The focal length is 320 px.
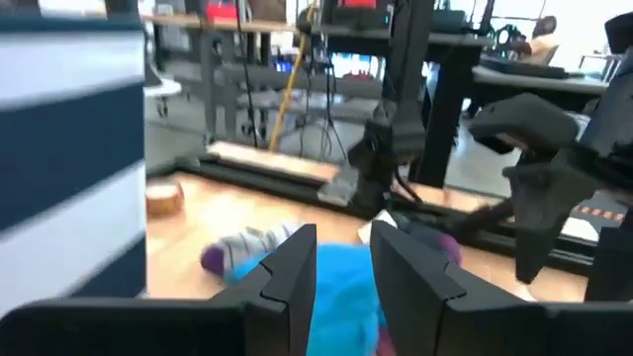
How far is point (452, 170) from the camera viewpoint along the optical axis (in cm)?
261.7

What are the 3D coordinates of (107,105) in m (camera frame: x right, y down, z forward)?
(-0.130, -0.047, 0.195)

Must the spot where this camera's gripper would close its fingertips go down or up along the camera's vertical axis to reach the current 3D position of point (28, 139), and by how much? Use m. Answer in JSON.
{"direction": "up", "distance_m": 0.039}

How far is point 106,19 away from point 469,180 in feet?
8.520

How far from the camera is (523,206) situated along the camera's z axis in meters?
0.220

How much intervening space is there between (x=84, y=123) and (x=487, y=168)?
297.6 cm

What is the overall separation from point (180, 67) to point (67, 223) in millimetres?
3615

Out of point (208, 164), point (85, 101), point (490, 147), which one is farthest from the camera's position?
point (208, 164)

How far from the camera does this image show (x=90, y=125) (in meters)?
0.187

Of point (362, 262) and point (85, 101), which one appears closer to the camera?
point (85, 101)

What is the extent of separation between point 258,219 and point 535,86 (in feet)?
2.527

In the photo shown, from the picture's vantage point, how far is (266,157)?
710 millimetres

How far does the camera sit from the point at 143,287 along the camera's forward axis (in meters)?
0.297

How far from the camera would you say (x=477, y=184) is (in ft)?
7.866

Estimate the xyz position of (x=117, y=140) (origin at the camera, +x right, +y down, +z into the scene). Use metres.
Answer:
(-0.136, -0.027, 0.214)

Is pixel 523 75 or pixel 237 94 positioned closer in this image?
pixel 523 75

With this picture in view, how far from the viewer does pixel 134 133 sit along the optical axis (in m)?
0.230

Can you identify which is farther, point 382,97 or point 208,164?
point 208,164

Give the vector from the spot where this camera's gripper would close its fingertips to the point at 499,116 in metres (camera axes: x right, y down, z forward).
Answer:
(0.105, -0.060, 0.093)

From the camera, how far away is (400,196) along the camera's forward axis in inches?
20.44

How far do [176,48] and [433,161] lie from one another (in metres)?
3.240

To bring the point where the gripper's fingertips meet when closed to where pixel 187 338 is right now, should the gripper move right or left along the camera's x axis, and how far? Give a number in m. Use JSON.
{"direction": "left", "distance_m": 0.024}

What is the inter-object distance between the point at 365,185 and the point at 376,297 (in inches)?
8.99

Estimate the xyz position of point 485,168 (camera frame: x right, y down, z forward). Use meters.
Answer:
(1.411, -0.107, 2.710)

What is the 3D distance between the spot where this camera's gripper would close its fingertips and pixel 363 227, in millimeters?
382

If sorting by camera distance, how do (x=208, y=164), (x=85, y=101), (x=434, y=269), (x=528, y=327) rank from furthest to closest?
1. (x=208, y=164)
2. (x=85, y=101)
3. (x=434, y=269)
4. (x=528, y=327)

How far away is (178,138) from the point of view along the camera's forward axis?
9.918ft
